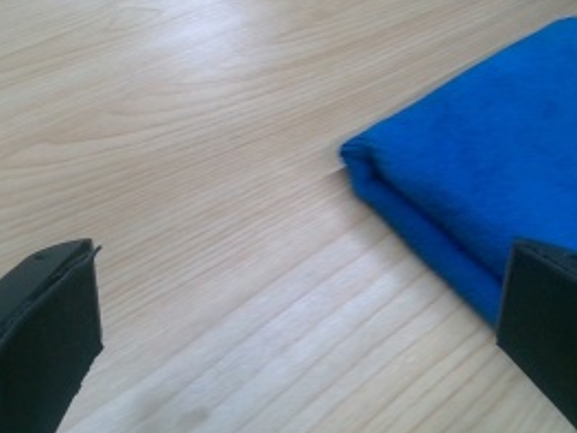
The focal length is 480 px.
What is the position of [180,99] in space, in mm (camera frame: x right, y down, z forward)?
(-48, -52, 208)

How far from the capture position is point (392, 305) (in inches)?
6.69

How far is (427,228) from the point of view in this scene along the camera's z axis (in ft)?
0.575

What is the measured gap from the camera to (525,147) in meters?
0.190

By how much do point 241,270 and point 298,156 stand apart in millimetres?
59

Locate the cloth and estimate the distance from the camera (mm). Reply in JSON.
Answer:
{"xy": [549, 178], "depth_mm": 184}

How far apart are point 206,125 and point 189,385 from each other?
0.358ft

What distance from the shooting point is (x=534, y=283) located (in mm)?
90

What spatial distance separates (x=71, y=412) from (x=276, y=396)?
0.062 metres

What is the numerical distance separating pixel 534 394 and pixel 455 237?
57 mm

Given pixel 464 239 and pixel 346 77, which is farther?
pixel 346 77

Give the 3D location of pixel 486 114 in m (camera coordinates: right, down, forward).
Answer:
(0.077, -0.039, 0.193)

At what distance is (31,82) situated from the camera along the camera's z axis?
20.1 cm

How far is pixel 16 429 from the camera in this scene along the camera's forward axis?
0.062 m

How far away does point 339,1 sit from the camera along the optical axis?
26.7cm

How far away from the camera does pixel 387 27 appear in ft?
0.851

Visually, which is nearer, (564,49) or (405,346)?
(405,346)

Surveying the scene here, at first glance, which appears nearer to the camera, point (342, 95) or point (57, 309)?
point (57, 309)
